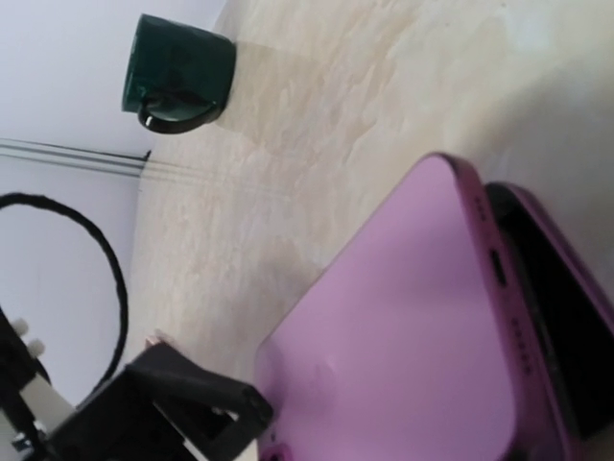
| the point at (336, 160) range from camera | 0.23 metres. |
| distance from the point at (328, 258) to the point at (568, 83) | 0.13 metres. |
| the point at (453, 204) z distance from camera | 0.10 metres. |
